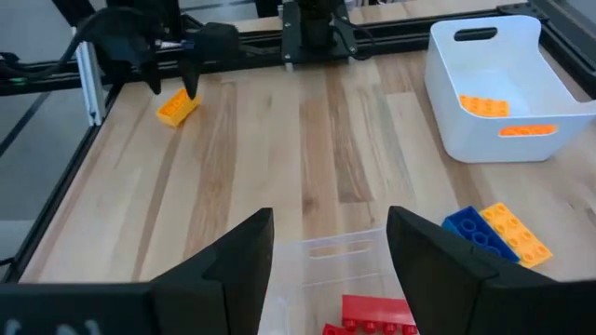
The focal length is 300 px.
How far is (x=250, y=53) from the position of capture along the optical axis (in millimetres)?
524

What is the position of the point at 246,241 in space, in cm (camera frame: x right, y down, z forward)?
(-1.4, 1.8, 7.6)

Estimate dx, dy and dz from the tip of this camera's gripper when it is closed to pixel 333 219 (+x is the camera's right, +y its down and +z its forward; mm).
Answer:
(25, 38, 232)

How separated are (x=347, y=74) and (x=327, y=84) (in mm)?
41

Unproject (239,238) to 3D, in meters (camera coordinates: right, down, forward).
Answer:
(-0.016, 0.018, 0.078)

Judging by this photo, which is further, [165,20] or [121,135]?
[121,135]

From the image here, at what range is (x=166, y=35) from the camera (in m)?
0.346

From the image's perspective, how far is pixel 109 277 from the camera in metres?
0.325

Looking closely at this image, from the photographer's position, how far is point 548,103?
1.227 ft

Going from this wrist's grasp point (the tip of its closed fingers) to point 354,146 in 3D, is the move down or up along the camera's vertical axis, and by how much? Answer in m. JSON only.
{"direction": "up", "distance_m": 0.049}

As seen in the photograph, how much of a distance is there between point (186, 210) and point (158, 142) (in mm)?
138

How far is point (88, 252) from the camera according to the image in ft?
1.134

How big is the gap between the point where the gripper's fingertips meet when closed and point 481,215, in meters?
0.262

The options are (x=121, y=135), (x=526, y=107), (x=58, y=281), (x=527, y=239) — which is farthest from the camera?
(x=121, y=135)

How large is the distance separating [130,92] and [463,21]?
545 millimetres

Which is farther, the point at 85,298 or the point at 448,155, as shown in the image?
the point at 448,155

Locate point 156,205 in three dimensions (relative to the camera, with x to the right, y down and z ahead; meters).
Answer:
(-0.183, 0.045, 0.377)

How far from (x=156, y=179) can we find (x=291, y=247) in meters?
0.211

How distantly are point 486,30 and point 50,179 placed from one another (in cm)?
66.1

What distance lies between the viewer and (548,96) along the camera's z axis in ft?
1.227

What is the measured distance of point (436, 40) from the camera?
1.413 ft

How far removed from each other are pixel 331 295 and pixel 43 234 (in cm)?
35.9

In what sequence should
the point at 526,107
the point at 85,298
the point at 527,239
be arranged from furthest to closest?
1. the point at 526,107
2. the point at 527,239
3. the point at 85,298

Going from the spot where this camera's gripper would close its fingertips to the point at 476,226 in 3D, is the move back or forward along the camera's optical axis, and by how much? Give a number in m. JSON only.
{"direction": "forward", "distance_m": 0.190}

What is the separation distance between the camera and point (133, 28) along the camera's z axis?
313mm

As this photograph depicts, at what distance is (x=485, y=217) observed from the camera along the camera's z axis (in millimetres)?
302

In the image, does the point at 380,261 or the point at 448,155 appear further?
the point at 448,155
